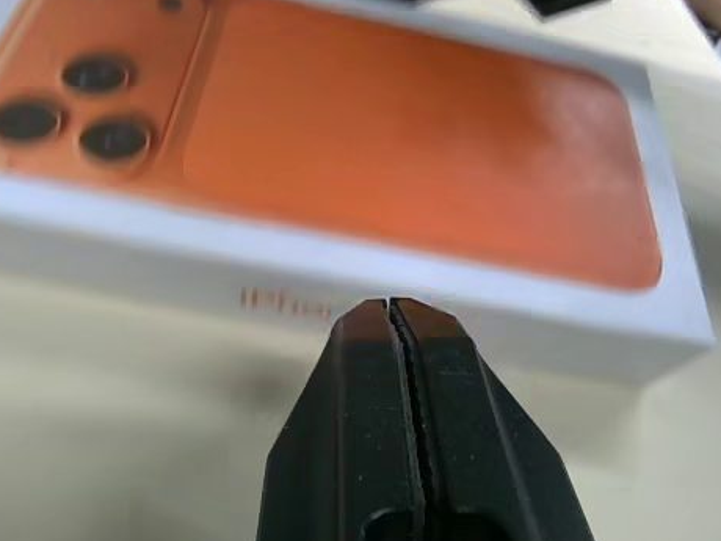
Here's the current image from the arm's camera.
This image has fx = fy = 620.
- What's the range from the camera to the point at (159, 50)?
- 145 mm
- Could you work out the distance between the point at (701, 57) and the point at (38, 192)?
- 441 mm
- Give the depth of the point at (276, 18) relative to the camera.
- 160 mm
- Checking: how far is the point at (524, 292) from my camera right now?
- 131 mm
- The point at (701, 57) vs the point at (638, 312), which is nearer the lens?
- The point at (638, 312)
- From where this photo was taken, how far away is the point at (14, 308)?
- 131 mm
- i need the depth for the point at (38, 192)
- 119 mm
